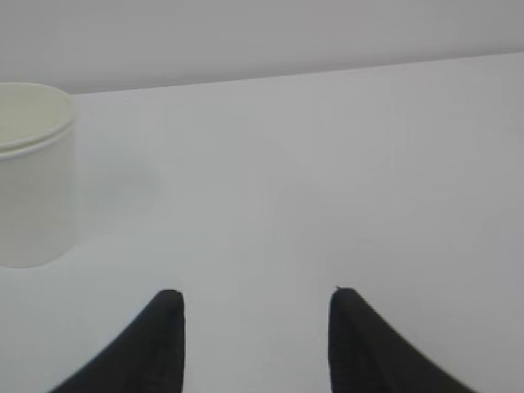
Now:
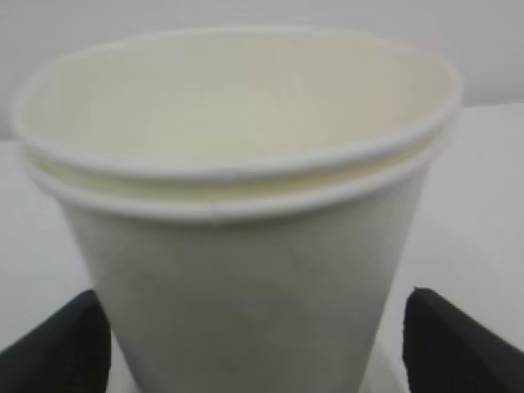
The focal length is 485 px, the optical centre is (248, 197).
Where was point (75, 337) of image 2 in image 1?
on the gripper
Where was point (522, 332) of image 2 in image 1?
[149, 194]
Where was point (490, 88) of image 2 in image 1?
[201, 74]
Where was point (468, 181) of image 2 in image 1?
[159, 132]
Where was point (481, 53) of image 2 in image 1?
[191, 54]
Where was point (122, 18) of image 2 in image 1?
out of view
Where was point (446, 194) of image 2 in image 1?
[145, 139]
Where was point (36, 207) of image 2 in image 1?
out of view
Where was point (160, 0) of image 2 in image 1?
out of view
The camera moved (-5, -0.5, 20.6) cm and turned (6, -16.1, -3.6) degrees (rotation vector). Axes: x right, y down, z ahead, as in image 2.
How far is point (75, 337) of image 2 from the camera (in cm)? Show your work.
Match in image 1: it moves with the camera, so can't triangulate
Depth by eye: about 9.9 cm
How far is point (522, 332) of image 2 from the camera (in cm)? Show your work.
Match in image 1: (149, 194)
Lens distortion: small
Without the rotation = (149, 194) rotated by (-6, 16.1, 3.6) degrees = (285, 243)
Shift in x = 285 - 522 = -237 px
Pixels from centre = 285 - 248 = 37 px
Depth = (focal length * move right - pixels from centre * move ahead) / shift = (485 * (-5) - 37 * 20.6) / (-237) = (-2425 - 762.2) / (-237) = -3187.2 / (-237) = 13.4 cm
